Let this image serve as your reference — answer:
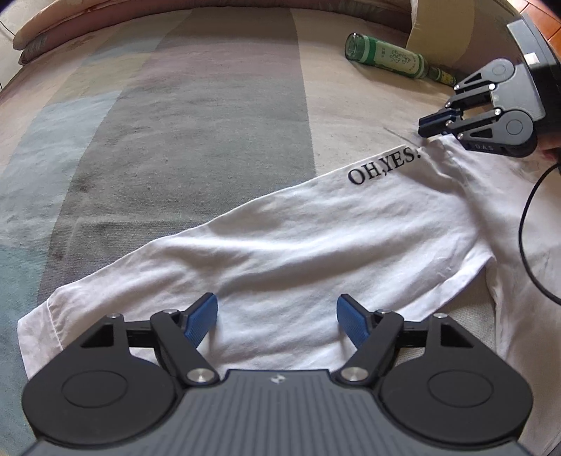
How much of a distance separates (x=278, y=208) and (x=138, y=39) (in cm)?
48.4

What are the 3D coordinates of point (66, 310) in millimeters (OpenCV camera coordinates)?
(-163, 57, 146)

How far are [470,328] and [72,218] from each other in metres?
0.359

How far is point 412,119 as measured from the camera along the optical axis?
276 mm

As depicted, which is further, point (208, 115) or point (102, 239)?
point (208, 115)

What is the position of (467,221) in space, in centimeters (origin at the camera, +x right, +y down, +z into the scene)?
(18.7, -1.6, 21.0)

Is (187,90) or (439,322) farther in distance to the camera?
(187,90)

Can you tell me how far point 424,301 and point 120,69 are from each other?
490 mm

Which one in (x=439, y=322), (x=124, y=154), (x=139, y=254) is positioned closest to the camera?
(x=439, y=322)

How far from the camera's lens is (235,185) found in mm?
205

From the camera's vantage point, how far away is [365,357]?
6.8 cm

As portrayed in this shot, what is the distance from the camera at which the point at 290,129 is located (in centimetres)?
23.9

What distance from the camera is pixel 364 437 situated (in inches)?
1.57

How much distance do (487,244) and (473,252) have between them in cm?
2.9

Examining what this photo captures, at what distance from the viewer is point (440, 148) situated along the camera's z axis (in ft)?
0.836

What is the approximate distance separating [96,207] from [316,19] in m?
0.560

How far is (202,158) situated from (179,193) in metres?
0.040

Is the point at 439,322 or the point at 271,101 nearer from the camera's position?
the point at 439,322

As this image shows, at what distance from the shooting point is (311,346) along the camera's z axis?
15.4 centimetres

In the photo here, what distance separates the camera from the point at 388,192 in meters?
0.213

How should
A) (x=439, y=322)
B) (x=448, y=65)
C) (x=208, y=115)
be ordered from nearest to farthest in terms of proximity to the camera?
(x=439, y=322)
(x=208, y=115)
(x=448, y=65)

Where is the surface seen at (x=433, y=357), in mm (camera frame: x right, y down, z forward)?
(45, 35, 60)

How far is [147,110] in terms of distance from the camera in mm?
245
